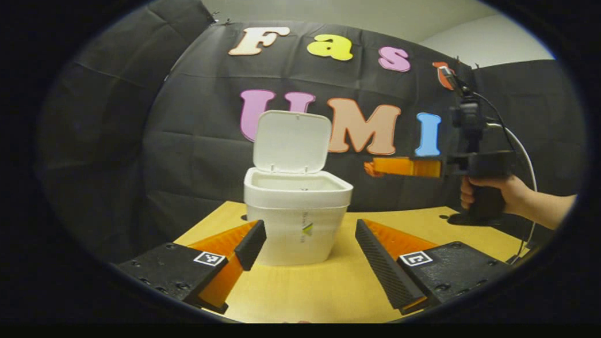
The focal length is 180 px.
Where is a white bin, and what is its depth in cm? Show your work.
Pixel: (296, 221)
Endpoints: (243, 187), (352, 190)
Span in pixels = √((352 - 243)² + (190 - 187)²) = 109 px
Actual span ≈ 20.4 cm
Depth = focal length × actual span / span in pixels = 180 × 20.4 / 109 = 33.7 cm
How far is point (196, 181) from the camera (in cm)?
70.0
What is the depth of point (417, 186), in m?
0.811
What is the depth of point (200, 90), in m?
0.710
